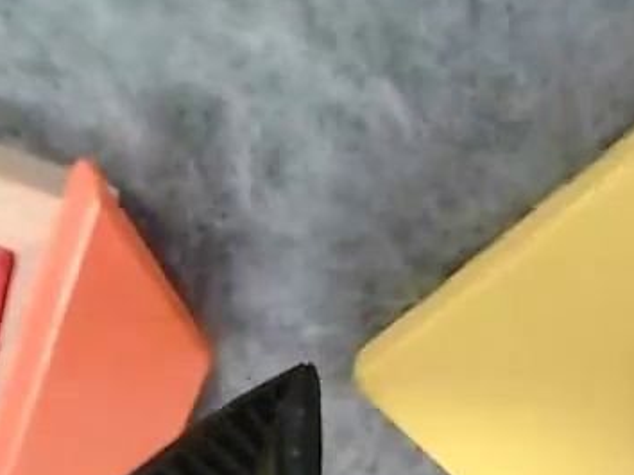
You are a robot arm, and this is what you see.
Operator: Taking 20 cm as the threshold, is point (518, 262) beyond it from the camera? True or false?
Robot: false
Operator: Between point (190, 13) and point (342, 391), which is at greater depth?
Robot: point (342, 391)
Operator: More than 8 cm between the camera and point (423, 214)? True or false?
Robot: true
Operator: How far are point (518, 262) and point (423, 214) from each other?
Robot: 1.6 cm
Operator: How far is point (622, 293) from where the picture was taken?
Robot: 10.4 cm
